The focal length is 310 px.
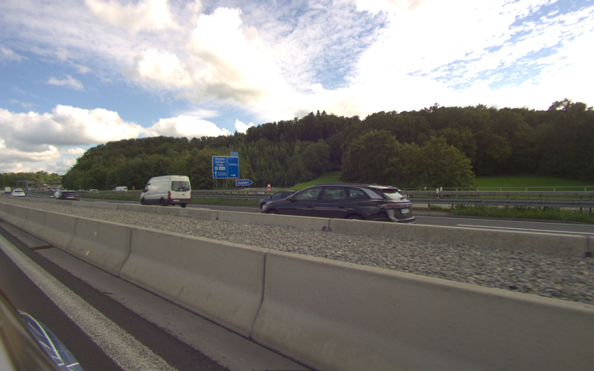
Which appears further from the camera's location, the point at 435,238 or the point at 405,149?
the point at 405,149

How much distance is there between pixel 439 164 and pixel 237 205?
24053mm

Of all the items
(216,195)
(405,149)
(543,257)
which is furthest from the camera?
(405,149)

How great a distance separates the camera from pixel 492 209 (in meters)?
6.07

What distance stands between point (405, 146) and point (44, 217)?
1528 inches

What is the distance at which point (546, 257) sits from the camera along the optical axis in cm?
330

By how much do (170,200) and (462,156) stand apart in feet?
108

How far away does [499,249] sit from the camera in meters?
3.78

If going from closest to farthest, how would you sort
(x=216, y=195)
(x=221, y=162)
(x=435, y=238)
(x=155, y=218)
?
(x=435, y=238) < (x=155, y=218) < (x=216, y=195) < (x=221, y=162)

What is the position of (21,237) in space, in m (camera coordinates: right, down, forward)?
(-9.06, 1.73, 10.32)

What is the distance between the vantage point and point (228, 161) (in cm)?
6008

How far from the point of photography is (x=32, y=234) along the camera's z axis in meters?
10.5

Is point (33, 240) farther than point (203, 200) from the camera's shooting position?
No

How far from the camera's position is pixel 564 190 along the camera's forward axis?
7856 cm

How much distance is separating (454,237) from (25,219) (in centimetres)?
1535

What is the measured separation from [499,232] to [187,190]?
21165 millimetres

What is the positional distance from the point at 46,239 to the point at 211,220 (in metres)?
5.50

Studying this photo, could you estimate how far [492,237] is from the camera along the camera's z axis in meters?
4.00

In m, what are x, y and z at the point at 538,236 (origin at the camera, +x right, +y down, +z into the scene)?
(2.95, 0.60, 3.69)

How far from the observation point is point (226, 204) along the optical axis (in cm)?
3131

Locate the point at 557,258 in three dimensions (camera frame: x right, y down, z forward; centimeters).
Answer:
(280, 76, 326)

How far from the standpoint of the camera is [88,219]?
8494 millimetres

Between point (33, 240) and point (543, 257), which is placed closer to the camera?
point (543, 257)
